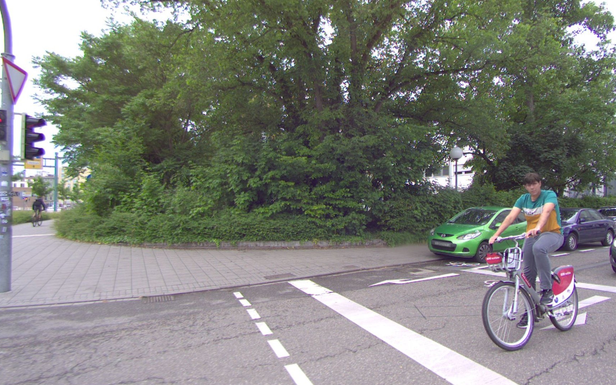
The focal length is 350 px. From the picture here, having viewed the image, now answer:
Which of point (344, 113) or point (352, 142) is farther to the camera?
point (344, 113)

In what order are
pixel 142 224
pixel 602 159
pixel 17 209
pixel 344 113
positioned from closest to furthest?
1. pixel 142 224
2. pixel 344 113
3. pixel 602 159
4. pixel 17 209

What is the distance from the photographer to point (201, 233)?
11.7 metres

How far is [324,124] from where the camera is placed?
42.8 ft

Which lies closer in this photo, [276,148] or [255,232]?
[255,232]

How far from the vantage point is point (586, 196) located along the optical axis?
67.5 ft

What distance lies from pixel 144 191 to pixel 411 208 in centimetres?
980

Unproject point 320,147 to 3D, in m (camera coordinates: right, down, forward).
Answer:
(0.47, -1.53, 12.52)

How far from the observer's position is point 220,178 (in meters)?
13.4

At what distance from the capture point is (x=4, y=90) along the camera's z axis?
6.56m

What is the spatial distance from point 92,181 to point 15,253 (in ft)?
18.2

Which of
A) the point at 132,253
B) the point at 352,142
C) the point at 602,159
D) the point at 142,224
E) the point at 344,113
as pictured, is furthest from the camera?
the point at 602,159

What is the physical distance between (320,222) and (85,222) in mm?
8526

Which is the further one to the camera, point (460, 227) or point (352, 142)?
point (352, 142)

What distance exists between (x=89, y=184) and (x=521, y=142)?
21.3 m

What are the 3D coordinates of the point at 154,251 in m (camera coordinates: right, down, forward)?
(-4.10, 1.53, 9.56)

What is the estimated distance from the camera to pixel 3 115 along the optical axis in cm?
664

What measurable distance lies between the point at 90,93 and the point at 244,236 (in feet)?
47.9

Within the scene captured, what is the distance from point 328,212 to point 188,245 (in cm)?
485

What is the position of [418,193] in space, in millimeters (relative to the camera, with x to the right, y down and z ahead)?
(4181, 27, 13118)

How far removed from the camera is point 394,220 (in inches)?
499

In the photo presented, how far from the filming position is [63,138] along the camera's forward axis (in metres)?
20.9

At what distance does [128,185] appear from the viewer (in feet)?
44.6
